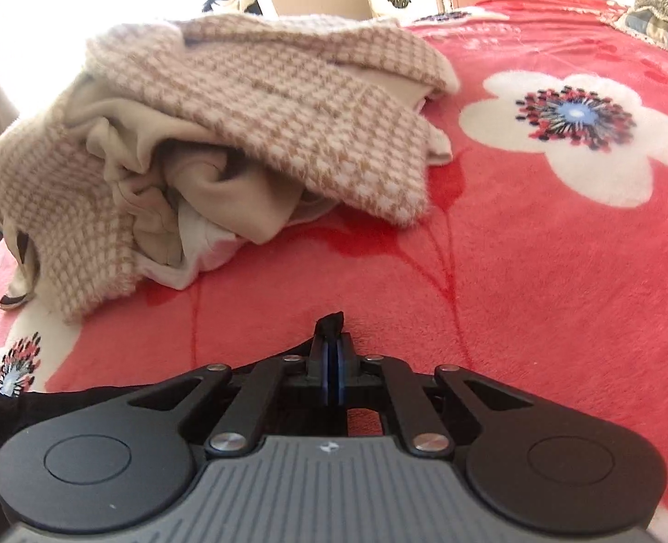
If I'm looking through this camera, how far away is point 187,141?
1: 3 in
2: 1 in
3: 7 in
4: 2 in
3
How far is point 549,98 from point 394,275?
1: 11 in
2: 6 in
1
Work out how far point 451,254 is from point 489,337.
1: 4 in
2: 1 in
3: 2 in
3
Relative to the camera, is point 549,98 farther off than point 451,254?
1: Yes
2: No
1
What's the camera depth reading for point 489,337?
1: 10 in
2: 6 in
2
